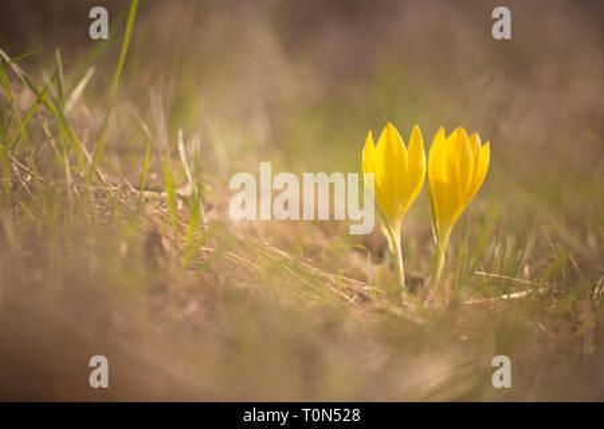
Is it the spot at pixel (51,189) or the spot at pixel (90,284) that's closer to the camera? the spot at pixel (90,284)
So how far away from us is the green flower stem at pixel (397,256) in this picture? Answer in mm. 327 millimetres
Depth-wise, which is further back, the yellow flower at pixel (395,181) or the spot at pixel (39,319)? the yellow flower at pixel (395,181)
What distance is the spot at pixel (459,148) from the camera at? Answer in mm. 301 millimetres
